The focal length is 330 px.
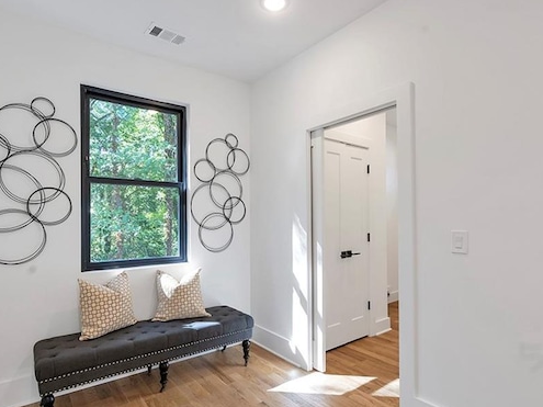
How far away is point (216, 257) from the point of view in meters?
3.31

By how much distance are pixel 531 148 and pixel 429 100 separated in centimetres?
62

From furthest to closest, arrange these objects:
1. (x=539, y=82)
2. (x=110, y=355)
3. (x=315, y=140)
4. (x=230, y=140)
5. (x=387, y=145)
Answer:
(x=387, y=145), (x=230, y=140), (x=315, y=140), (x=110, y=355), (x=539, y=82)

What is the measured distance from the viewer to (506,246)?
1.71 metres

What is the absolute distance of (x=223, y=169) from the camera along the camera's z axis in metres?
3.40

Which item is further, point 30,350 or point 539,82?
point 30,350

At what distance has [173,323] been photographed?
8.87ft

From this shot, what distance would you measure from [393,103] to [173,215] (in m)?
2.14

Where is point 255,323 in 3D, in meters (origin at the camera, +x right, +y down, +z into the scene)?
(-0.18, 1.28, 3.47)

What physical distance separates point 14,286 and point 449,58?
3.20 m

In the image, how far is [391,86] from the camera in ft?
7.40

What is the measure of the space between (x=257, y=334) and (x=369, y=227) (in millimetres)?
1709

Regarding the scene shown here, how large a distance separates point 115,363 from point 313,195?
1.98 m

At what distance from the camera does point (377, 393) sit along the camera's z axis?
7.93 ft

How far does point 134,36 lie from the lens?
2.69 meters

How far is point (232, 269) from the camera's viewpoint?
3414 mm

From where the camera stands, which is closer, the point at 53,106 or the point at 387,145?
the point at 53,106

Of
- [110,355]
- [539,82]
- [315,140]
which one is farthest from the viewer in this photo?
[315,140]

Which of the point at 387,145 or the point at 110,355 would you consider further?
the point at 387,145

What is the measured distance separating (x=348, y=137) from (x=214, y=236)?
1740 millimetres

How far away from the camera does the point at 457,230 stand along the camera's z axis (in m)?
1.89

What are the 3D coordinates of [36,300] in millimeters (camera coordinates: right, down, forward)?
(-1715, 707, 2349)

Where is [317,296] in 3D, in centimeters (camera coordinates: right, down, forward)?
(40, 82, 285)
